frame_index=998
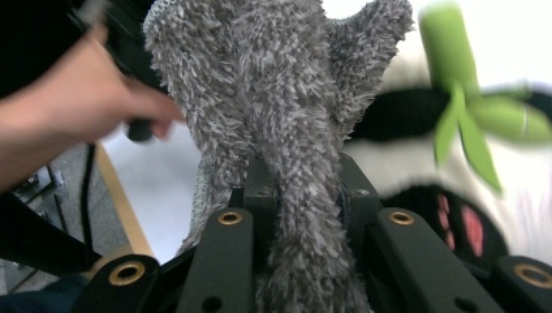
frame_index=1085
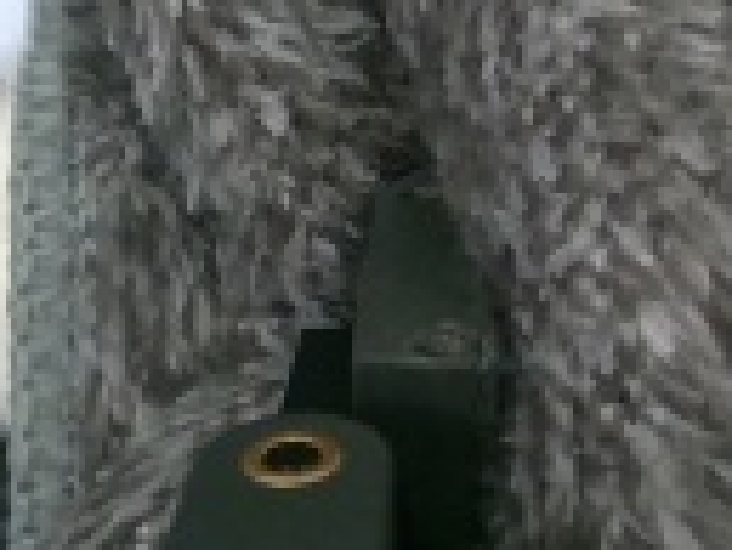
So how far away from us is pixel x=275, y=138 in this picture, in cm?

9.5

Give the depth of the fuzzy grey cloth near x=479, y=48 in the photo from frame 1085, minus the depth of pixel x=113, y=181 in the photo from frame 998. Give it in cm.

-24.6

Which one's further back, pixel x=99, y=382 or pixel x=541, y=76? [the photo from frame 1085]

pixel x=99, y=382

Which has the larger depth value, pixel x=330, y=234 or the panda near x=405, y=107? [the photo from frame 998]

panda near x=405, y=107

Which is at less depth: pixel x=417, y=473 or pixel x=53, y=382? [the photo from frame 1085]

pixel x=417, y=473

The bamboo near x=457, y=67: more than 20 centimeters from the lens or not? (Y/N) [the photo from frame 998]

Y.

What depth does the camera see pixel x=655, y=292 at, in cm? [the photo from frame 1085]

7.6

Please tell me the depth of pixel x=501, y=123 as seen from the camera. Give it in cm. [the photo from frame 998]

23.0

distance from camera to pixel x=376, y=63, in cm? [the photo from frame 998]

10.6

